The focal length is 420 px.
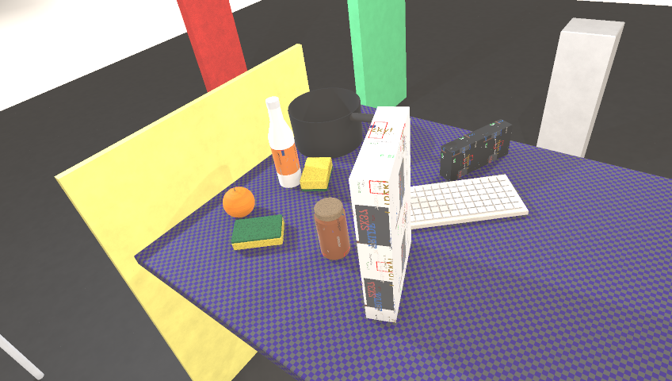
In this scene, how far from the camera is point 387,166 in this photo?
56.0 cm

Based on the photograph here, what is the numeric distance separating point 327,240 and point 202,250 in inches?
11.86

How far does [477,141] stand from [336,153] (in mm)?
364

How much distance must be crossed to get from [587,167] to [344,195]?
1.892 ft

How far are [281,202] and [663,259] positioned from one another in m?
0.780

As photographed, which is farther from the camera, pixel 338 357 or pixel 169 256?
pixel 169 256

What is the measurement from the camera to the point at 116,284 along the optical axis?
2.125 m

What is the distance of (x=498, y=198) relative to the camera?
92.0 centimetres

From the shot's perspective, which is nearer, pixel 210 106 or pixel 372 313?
pixel 372 313

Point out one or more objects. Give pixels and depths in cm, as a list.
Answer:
- bottle [282,146]: 98.7 cm
- jar [332,228]: 79.6 cm
- pot [330,132]: 109.1 cm
- keyboard [464,202]: 92.2 cm

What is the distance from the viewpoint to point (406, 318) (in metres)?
0.734

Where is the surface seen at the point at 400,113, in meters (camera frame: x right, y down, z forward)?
(0.102, -0.122, 0.665)

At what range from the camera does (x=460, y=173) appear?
1.007m

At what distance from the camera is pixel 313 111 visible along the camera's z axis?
4.120 ft

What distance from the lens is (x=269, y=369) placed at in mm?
1671

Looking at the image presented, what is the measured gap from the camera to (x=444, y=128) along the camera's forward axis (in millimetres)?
1190

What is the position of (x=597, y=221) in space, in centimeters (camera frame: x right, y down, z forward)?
(53.1, 6.4, 85.4)

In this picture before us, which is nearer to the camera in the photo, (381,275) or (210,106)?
(381,275)
